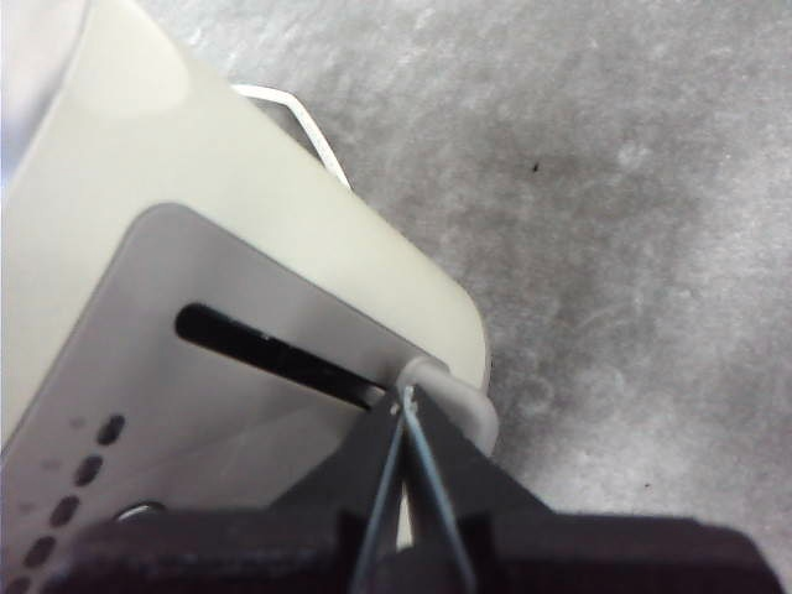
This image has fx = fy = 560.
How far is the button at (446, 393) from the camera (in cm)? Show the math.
True size ~ 3.1 cm
Opposite edges: (406, 363), (497, 432)
Size in pixels = sqrt((497 - 406)**2 + (432 - 363)**2) = 114 px
Depth = focal length * true size / size in pixels = 560 * 3.1 / 114 = 15.2 cm
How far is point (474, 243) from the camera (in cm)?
24.3
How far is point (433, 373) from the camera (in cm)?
14.7
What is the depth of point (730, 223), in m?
0.191
